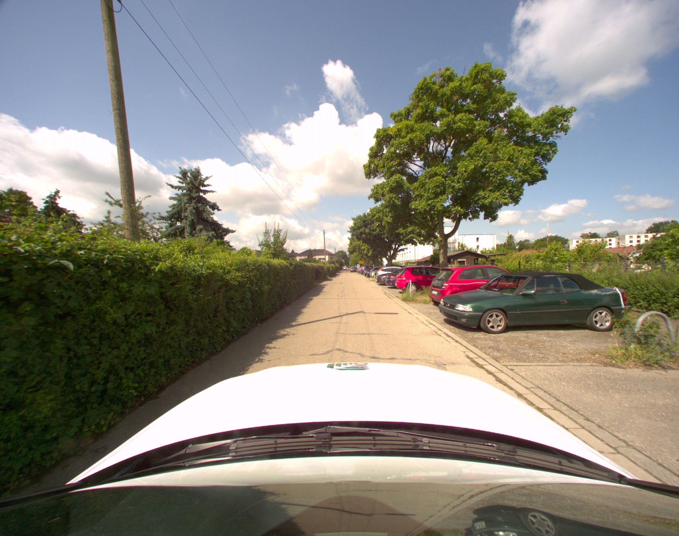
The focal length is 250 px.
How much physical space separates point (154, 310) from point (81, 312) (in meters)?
0.88

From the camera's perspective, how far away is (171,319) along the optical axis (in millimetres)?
3705

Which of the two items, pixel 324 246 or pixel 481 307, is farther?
pixel 324 246

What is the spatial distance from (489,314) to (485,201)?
3.90 meters

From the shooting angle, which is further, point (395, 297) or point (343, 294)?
point (343, 294)

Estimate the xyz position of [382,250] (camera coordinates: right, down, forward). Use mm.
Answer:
(3952, -1667, 26019)

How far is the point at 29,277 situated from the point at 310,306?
7963 millimetres

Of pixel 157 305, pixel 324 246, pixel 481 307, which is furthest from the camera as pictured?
pixel 324 246

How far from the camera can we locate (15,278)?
1966mm

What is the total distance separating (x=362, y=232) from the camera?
24437 millimetres

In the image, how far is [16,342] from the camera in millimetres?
1937

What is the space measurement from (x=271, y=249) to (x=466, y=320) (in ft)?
29.5

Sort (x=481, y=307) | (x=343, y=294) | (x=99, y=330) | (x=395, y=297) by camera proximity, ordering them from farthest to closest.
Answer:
(x=343, y=294) > (x=395, y=297) > (x=481, y=307) > (x=99, y=330)

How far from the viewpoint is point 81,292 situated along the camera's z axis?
7.75 feet

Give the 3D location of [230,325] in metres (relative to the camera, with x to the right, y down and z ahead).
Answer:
(-2.40, 1.22, 5.38)

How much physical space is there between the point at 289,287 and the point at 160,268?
836 centimetres

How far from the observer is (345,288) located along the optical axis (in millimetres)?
17969

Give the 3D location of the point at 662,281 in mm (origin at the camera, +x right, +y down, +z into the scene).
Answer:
(8968, 424, 7153)

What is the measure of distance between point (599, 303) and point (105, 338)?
8947 mm

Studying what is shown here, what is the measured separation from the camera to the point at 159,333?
338cm

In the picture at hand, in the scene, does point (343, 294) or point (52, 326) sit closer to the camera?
point (52, 326)

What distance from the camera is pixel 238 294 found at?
570 centimetres

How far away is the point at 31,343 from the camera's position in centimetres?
206
